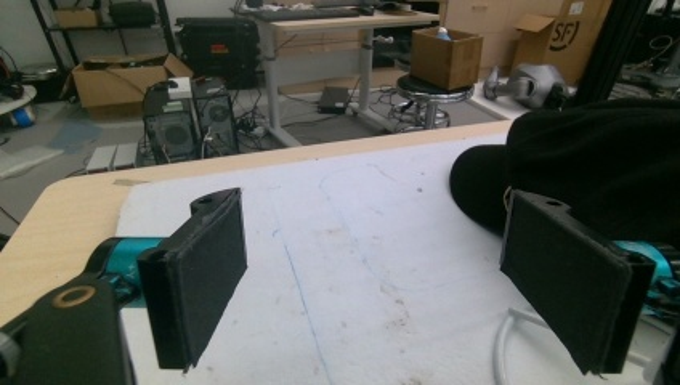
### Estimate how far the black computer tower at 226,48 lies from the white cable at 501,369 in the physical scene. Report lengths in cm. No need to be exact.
275

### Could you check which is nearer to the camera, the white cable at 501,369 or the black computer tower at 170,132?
white cable

